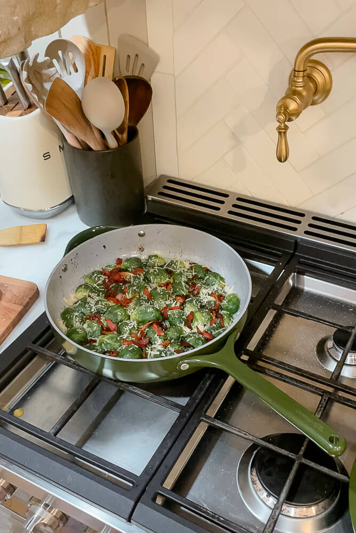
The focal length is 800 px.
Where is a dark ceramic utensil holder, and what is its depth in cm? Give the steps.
Pixel: (107, 183)
Opposite edges: (103, 151), (113, 225)
Span in the image = √((113 - 103)² + (225 - 151)²) = 75 px
Physical span ≈ 12.9 cm
Depth = focal length × physical span / span in the image = 800 × 12.9 / 75 = 137.6 cm
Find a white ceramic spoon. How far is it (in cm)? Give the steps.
Pixel: (103, 106)
Opposite edges: (96, 78), (115, 147)
Span in the image = √((115 - 96)² + (147 - 78)²) = 72 px
Physical span ≈ 11.3 cm
Depth = focal length × physical span / span in the image = 800 × 11.3 / 72 = 125.6 cm
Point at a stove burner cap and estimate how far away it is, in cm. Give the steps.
Pixel: (305, 476)
Opposite edges: (258, 450), (333, 493)
Span in the image = √((333 - 258)² + (493 - 450)²) = 86 px
Physical span ≈ 11.5 cm
Depth = focal length × physical span / span in the image = 800 × 11.5 / 86 = 107.0 cm
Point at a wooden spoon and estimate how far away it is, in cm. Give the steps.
Pixel: (71, 113)
Opposite edges: (50, 86), (99, 149)
Span in the image = √((99 - 50)² + (149 - 86)²) = 80 px
Physical span ≈ 12.4 cm
Depth = focal length × physical span / span in the image = 800 × 12.4 / 80 = 124.0 cm
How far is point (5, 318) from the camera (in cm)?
124.9
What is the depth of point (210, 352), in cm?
112.3
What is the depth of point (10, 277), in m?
1.33
